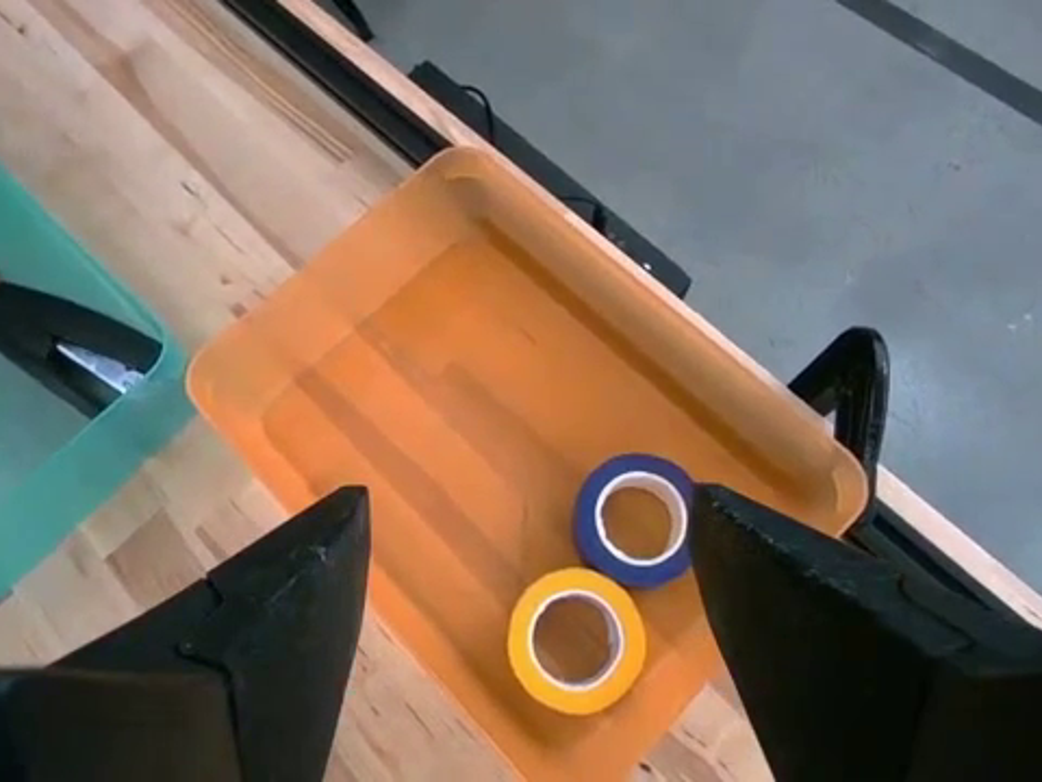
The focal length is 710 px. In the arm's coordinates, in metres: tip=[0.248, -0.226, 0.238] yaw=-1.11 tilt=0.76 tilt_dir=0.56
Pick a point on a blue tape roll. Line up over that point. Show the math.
Blue tape roll: at (637, 470)
Where the gripper would land: (542, 629)
Error right in the image: about 0.048 m
Error up in the image: about 0.071 m
Image right, in the arm's axes = (cos(yaw), sin(yaw)) = (cos(-1.11), sin(-1.11)) = (0.445, -0.896)
Image up, in the arm's axes = (-sin(yaw), cos(yaw)) = (0.896, 0.445)
Move = error right * image right + error up * image up = 0.048 * (0.445, -0.896) + 0.071 * (0.896, 0.445) = (0.085, -0.011) m
New position = tip + move = (0.248, -0.226) + (0.085, -0.011) = (0.333, -0.237) m
Distance to move = sqrt(0.085^2 + (-0.011)^2) = 0.086 m
Lined up already (within 0.02 m)? 0.086 >= 0.02, so no
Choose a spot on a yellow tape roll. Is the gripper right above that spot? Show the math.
Yellow tape roll: at (578, 698)
Where the gripper would land: (542, 629)
Error right in the image: about 0.014 m
Error up in the image: about -0.030 m
Image right, in the arm's axes = (cos(yaw), sin(yaw)) = (cos(-1.11), sin(-1.11)) = (0.445, -0.896)
Image up, in the arm's axes = (-sin(yaw), cos(yaw)) = (0.896, 0.445)
Move = error right * image right + error up * image up = 0.014 * (0.445, -0.896) + (-0.030) * (0.896, 0.445) = (-0.021, -0.026) m
New position = tip + move = (0.248, -0.226) + (-0.021, -0.026) = (0.227, -0.252) m
Distance to move = sqrt((-0.021)^2 + (-0.026)^2) = 0.033 m
Lined up (within 0.02 m)? 0.033 >= 0.02, so no
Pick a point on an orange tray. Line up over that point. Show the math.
Orange tray: at (467, 359)
Where the gripper would land: (542, 629)
Error right in the image: about -0.035 m
Error up in the image: about 0.140 m
Image right, in the arm's axes = (cos(yaw), sin(yaw)) = (cos(-1.11), sin(-1.11)) = (0.445, -0.896)
Image up, in the arm's axes = (-sin(yaw), cos(yaw)) = (0.896, 0.445)
Move = error right * image right + error up * image up = -0.035 * (0.445, -0.896) + 0.140 * (0.896, 0.445) = (0.110, 0.094) m
New position = tip + move = (0.248, -0.226) + (0.110, 0.094) = (0.358, -0.132) m
Distance to move = sqrt(0.110^2 + 0.094^2) = 0.145 m
Lined up already (within 0.02 m)? 0.145 >= 0.02, so no
